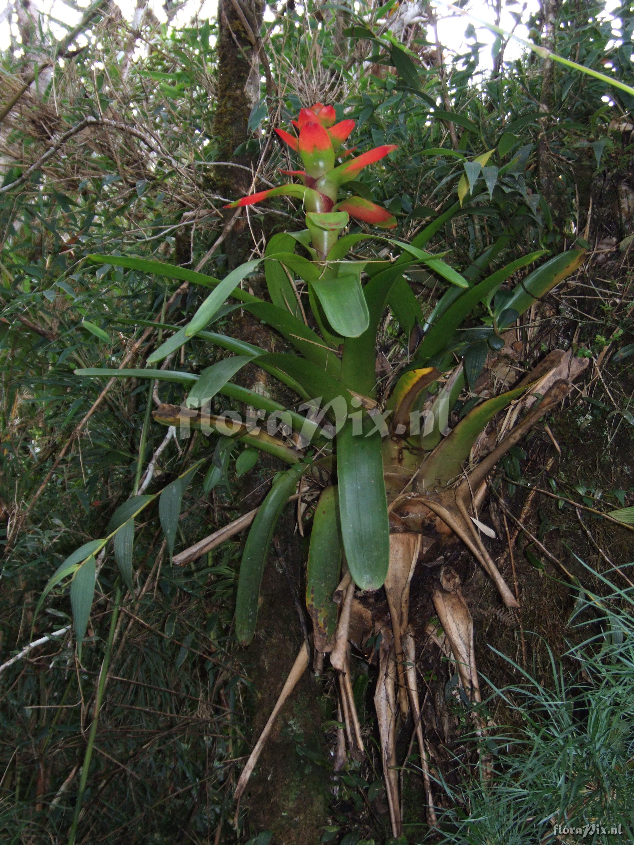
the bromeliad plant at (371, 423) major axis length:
957 millimeters
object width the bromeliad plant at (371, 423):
605 millimeters
